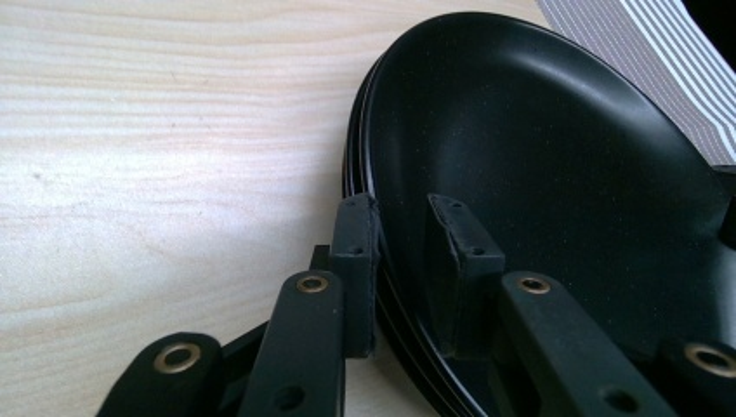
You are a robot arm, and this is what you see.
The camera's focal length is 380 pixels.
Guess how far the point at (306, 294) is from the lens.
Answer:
~0.068 m.
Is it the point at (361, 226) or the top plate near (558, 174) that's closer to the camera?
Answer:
The point at (361, 226).
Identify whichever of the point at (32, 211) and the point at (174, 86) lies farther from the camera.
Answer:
The point at (174, 86).
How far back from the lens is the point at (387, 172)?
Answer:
~0.134 m.
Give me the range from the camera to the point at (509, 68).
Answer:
~0.201 m.
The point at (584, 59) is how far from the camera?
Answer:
~0.209 m.
